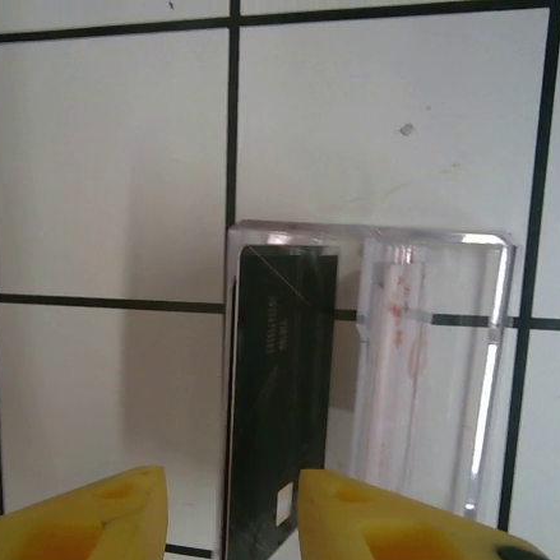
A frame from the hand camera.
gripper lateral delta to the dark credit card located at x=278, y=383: Right 1.3cm.
